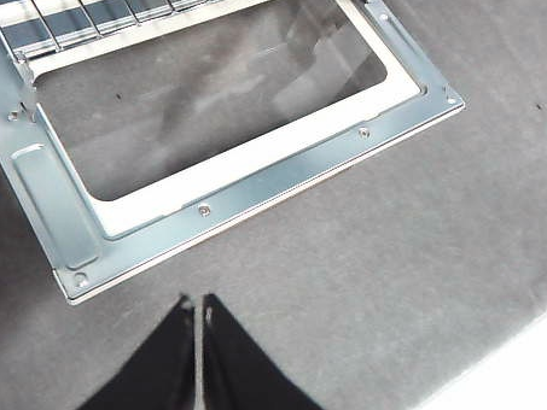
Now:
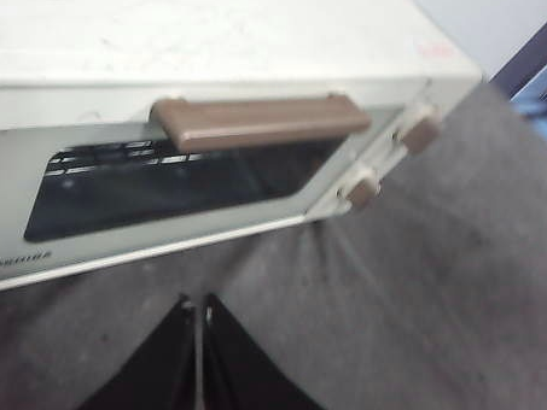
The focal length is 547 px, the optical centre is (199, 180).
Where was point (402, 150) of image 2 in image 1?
out of view
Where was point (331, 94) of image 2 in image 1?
out of view
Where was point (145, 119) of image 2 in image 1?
out of view
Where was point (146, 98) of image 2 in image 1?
out of view
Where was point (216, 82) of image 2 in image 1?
out of view
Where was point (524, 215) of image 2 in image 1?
out of view
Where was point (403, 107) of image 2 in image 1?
out of view
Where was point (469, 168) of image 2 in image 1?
out of view
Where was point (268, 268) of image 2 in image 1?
[292, 14]
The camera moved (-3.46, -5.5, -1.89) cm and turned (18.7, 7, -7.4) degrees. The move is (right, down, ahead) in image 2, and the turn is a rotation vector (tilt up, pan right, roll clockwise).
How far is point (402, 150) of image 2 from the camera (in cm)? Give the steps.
Match in image 1: out of view, so can't triangulate
Estimated depth: about 45.5 cm
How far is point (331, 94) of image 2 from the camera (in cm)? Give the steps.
Match in image 1: out of view, so can't triangulate
Estimated depth: about 32.3 cm
